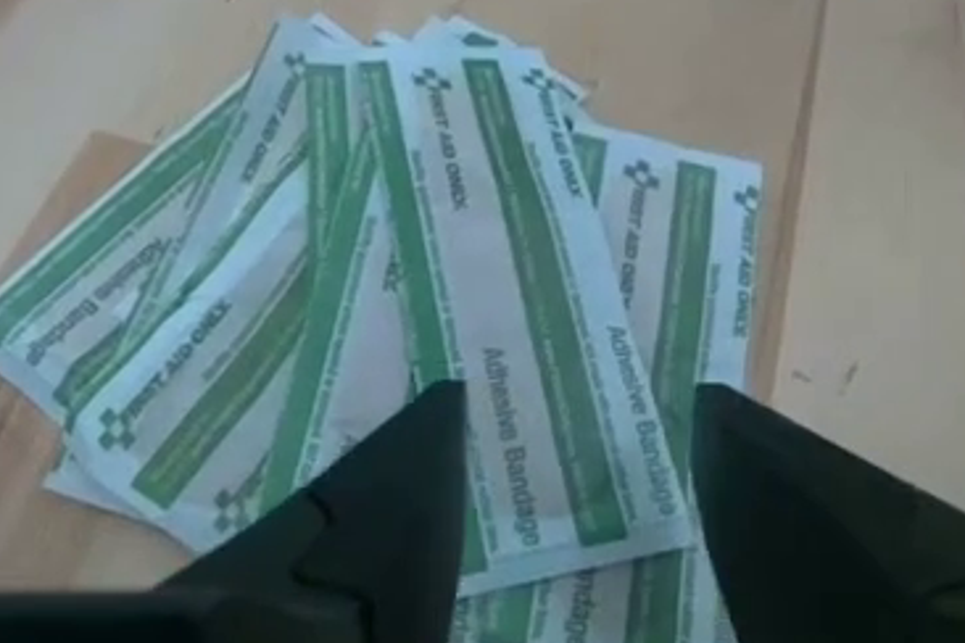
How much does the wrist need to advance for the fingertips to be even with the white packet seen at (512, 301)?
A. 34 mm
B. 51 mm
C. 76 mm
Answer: A.
